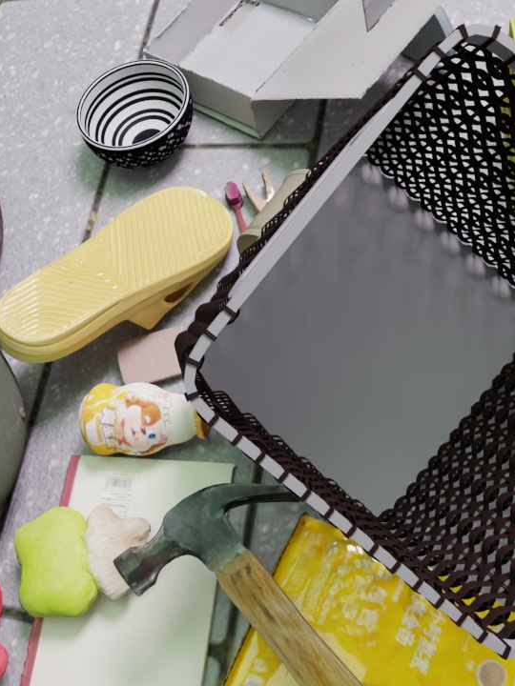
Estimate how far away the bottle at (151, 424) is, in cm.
74.9
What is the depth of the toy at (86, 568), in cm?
70.2
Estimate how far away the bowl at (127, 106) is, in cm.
91.1
